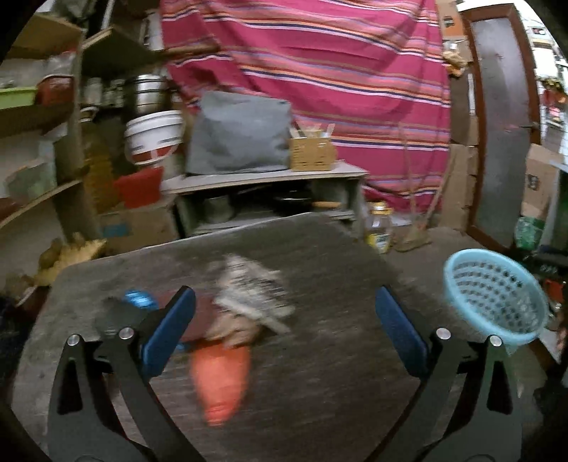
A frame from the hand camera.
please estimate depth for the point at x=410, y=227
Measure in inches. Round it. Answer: The z-distance from the camera to the point at x=410, y=227 is 52 in.
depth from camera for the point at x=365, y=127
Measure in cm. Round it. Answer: The distance from the camera to the point at x=365, y=127 is 111 cm.
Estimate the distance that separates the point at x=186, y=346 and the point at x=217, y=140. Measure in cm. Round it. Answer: Taking depth into account, the point at x=186, y=346 and the point at x=217, y=140 are 80 cm apart.
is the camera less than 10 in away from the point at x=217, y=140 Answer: no
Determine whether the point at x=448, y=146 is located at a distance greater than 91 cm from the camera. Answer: yes
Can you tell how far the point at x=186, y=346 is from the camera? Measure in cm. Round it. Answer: Measured from the camera, the point at x=186, y=346 is 22 cm away.
